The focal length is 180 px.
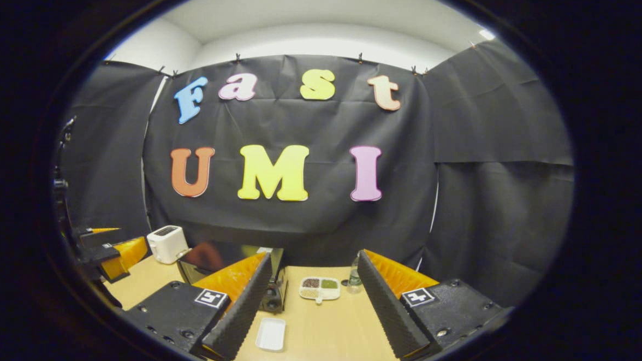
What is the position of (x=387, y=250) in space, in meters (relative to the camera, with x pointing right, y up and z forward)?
(0.384, -0.443, 0.860)

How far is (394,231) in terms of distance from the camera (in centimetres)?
86.2

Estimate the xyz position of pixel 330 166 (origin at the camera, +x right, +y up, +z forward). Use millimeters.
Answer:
(47, 78, 838)

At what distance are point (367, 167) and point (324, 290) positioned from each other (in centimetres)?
67.4

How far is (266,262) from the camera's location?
0.13 metres

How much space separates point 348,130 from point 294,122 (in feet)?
0.90

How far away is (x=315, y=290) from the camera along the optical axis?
583 mm

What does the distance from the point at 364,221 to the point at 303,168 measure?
43.1 cm

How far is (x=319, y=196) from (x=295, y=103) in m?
0.56

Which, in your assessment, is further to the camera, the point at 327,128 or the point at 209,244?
the point at 327,128

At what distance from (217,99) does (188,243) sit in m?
0.97

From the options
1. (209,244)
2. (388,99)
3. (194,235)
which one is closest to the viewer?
(209,244)

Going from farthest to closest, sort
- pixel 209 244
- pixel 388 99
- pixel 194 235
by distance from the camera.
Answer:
pixel 388 99
pixel 194 235
pixel 209 244

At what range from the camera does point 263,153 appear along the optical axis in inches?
31.80

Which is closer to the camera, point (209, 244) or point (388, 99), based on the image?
point (209, 244)

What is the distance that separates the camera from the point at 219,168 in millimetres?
773

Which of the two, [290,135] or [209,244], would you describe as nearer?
[209,244]

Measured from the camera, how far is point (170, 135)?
721 millimetres

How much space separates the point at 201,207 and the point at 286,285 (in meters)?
0.62

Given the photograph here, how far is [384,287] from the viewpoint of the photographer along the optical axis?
8.2 cm

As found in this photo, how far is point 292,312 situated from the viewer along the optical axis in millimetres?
442

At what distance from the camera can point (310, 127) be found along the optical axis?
0.84 metres

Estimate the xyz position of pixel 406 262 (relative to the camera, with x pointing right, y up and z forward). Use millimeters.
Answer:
(542, -569, 876)
